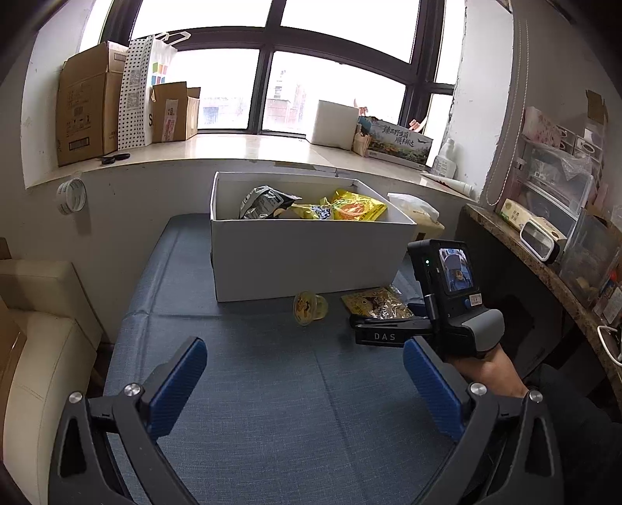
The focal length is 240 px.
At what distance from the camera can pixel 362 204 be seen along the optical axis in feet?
1.363

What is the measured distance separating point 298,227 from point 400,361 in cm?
21.1

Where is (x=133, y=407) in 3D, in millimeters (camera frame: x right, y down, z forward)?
(-58, 46, 54)

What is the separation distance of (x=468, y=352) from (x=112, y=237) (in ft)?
2.377

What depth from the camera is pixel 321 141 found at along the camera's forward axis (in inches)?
31.69

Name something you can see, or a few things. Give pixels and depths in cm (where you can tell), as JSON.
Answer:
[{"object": "yellow jelly cup", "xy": [309, 308], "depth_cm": 29.6}, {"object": "windowsill", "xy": [241, 150]}, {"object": "flat yellow snack packet", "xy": [375, 305], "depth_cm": 33.3}, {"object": "white box", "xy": [307, 256], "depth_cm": 30.1}, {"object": "side counter", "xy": [561, 285]}, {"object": "cream cushion", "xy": [43, 350]}]

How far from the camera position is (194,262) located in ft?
1.189

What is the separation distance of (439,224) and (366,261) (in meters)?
0.281

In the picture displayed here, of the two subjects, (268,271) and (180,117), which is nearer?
(268,271)

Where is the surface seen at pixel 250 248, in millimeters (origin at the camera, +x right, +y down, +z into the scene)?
(-65, -24, 269)

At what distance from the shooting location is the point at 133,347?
217 millimetres

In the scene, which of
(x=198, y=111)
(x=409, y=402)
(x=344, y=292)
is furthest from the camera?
(x=198, y=111)

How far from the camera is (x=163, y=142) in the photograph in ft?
2.023

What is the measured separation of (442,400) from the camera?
6.9 cm

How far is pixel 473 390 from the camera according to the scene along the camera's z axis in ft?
0.209

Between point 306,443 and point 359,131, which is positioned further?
point 359,131

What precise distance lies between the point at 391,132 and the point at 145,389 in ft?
3.164

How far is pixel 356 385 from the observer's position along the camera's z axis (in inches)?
9.45
